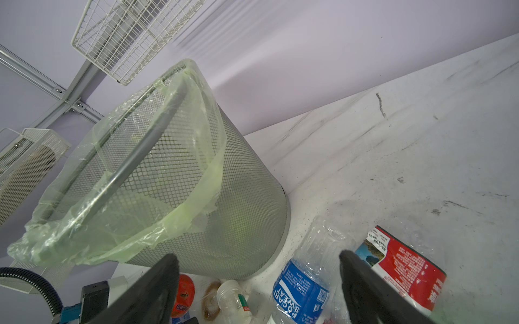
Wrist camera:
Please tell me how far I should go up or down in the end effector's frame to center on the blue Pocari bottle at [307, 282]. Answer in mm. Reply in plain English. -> The up/down move of the end effector in its own frame that lines it up with the blue Pocari bottle at [307, 282] is 142mm down.
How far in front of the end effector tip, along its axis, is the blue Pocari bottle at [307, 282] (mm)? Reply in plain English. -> The approach depth from the fingertips to the blue Pocari bottle at [307, 282] is about 76mm.
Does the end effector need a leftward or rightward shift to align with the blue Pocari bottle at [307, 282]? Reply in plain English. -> Compared with the jaws, the blue Pocari bottle at [307, 282] is off to the right.
